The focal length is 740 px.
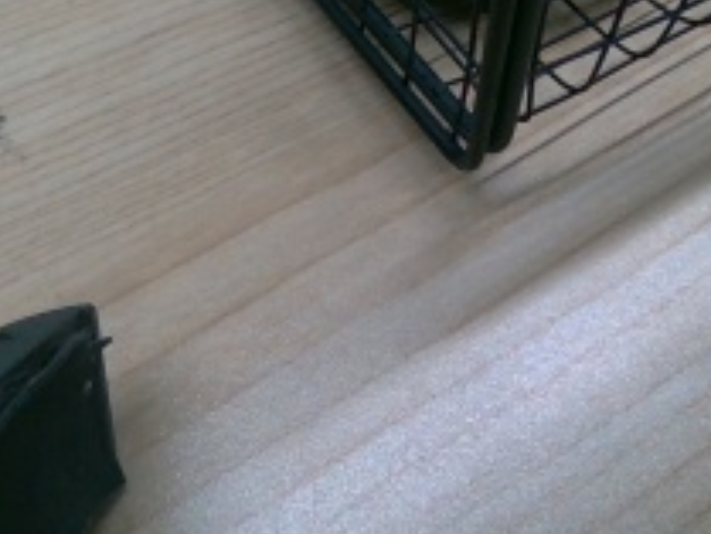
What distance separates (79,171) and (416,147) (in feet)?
0.179

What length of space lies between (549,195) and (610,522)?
0.163 ft

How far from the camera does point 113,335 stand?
0.107 m

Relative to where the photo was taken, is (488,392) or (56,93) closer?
(488,392)

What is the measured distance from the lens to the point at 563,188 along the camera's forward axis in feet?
0.380

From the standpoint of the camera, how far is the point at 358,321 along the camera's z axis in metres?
0.107

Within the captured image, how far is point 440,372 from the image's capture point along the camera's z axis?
102 millimetres

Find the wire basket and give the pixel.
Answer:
(484, 69)

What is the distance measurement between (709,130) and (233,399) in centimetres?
8.7

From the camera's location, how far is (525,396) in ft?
0.328

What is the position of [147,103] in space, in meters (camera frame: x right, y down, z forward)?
(-0.035, -0.028, 0.128)

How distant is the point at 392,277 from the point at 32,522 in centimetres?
5.8

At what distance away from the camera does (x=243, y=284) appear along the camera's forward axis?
0.110 m

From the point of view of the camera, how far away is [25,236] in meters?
0.116

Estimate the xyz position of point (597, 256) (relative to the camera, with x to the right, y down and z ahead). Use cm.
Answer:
(3.6, -0.1, 10.9)

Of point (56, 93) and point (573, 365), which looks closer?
point (573, 365)

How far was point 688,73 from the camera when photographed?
0.125 m
